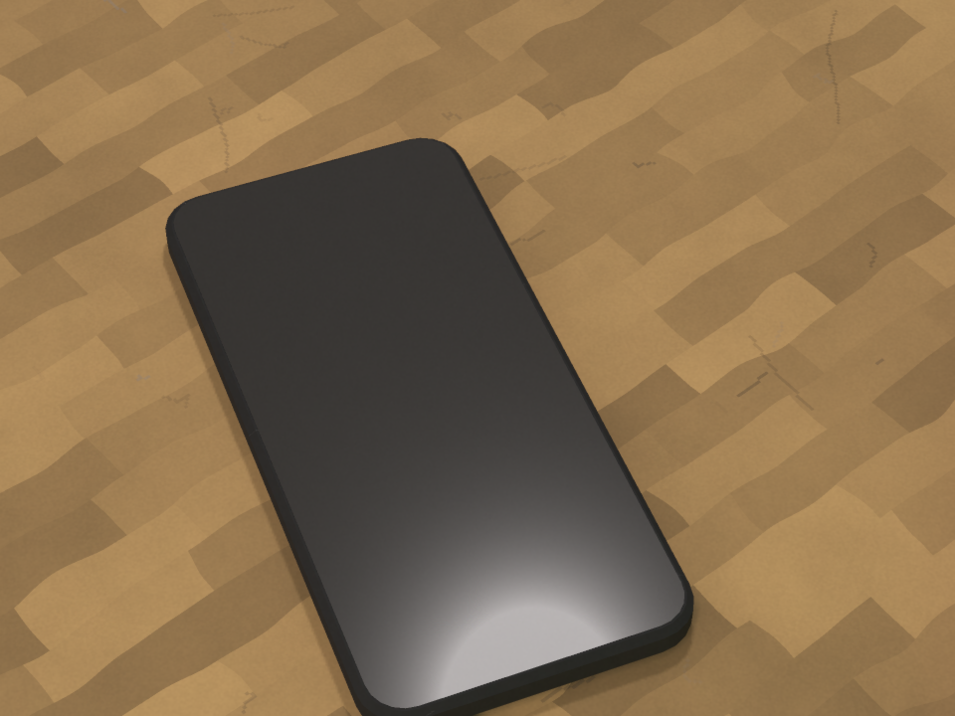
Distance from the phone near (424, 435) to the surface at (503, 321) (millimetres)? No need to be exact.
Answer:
36 millimetres
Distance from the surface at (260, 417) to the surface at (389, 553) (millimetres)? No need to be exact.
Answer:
45 millimetres
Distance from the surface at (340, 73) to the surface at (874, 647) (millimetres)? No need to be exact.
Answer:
199 millimetres
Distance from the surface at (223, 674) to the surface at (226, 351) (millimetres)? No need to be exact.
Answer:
77 millimetres
